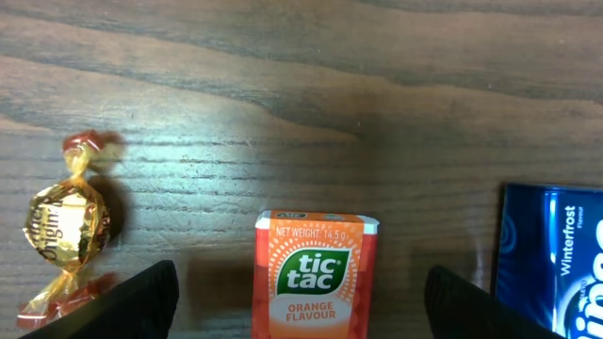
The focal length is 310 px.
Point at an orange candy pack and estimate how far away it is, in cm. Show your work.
Location: (315, 246)
Edges: (254, 274), (371, 278)
Apparent size = sqrt((371 - 254)**2 + (278 - 274)**2) = 117 px
True size ~ 3.3 cm
Depth = focal length * true size / apparent size = 310 * 3.3 / 117 = 8.7 cm
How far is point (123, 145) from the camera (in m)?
0.100
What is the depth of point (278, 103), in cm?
10.2
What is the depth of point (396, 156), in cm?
10.7
